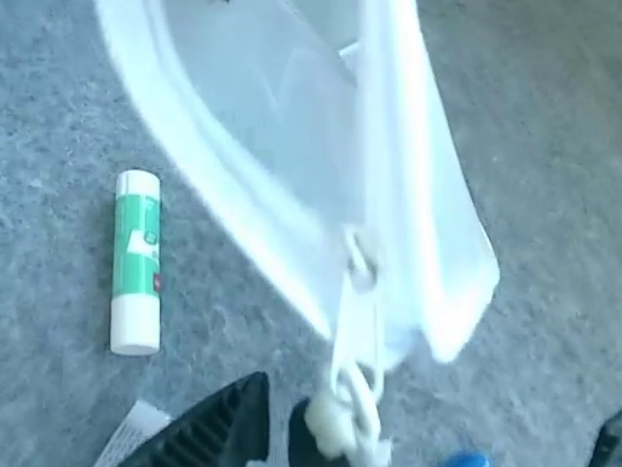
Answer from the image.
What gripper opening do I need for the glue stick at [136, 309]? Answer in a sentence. I'd estimate 1.9 cm.
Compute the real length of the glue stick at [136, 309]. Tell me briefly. Somewhere around 8.4 cm.
